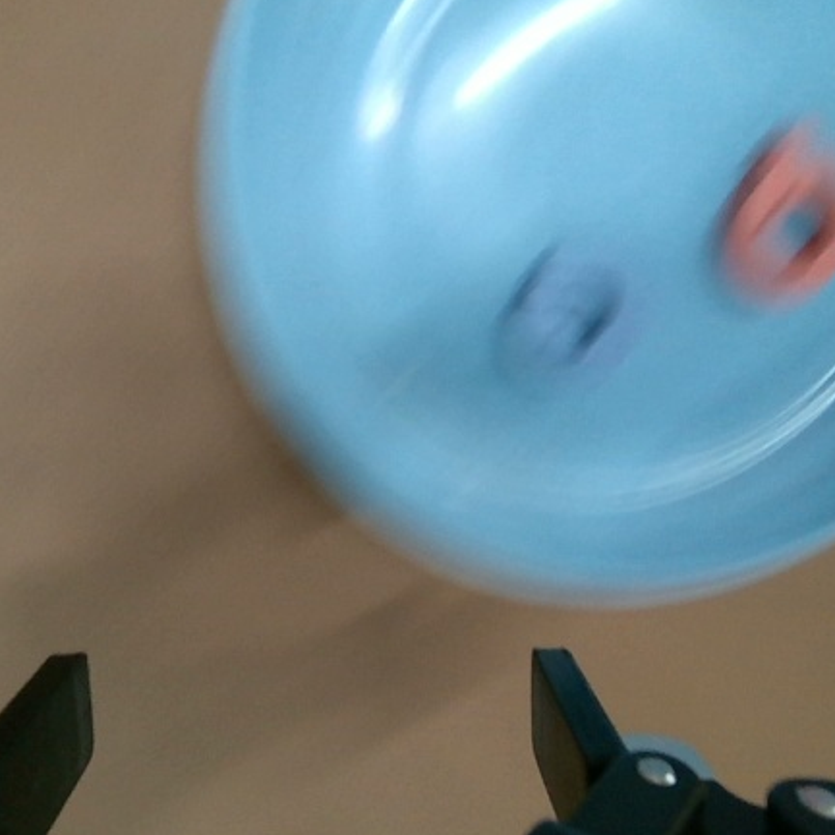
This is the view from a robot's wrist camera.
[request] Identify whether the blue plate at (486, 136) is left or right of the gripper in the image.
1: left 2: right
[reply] 2
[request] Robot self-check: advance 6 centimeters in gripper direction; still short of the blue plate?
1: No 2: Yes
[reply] 1
